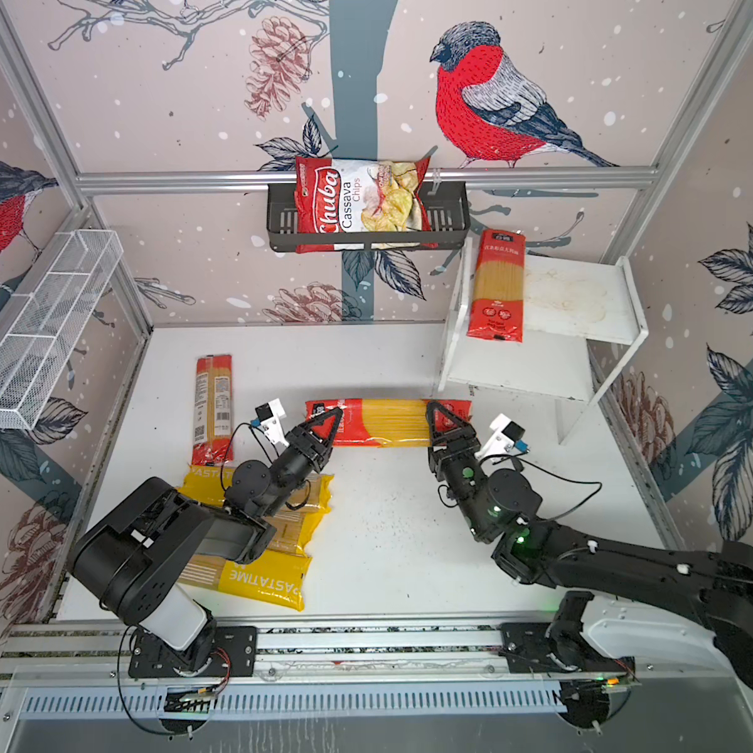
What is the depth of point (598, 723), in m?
0.682
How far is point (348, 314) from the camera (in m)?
1.261
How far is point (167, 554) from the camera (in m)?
0.462
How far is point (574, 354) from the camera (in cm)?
95.1
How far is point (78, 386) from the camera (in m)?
0.991
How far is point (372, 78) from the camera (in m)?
0.835
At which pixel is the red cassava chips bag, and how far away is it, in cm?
(332, 194), 88.6 cm
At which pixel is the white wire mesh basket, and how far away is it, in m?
(14, 384), 0.718 m
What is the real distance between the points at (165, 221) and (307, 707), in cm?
98.6
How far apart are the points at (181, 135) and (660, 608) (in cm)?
106.4
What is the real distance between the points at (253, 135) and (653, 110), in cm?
77.1
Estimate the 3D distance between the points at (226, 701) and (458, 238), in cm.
90.1
